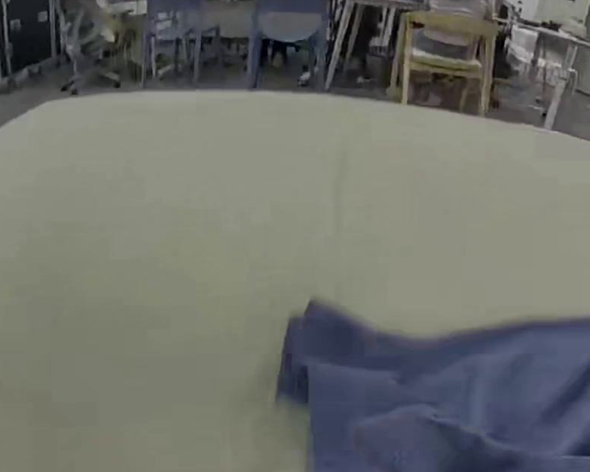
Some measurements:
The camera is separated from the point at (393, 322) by 14.0 inches.
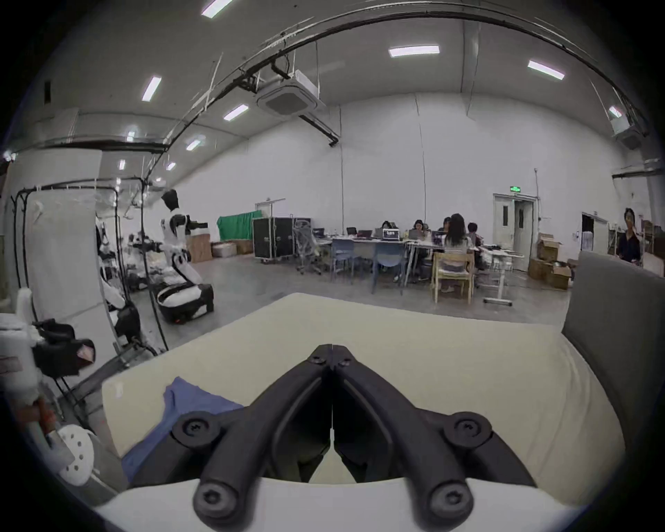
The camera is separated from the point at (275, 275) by 165.8 inches.
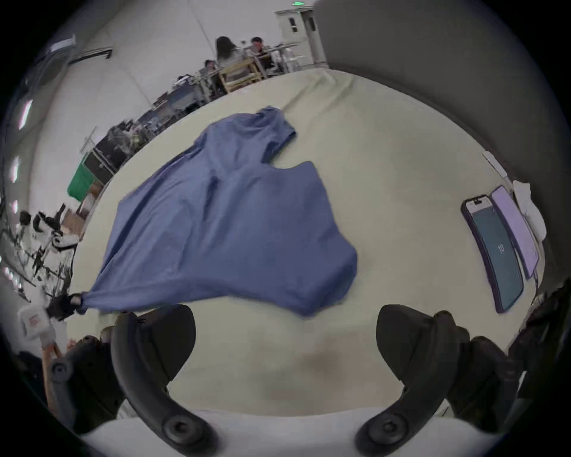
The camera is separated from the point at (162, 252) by 9.2 inches.
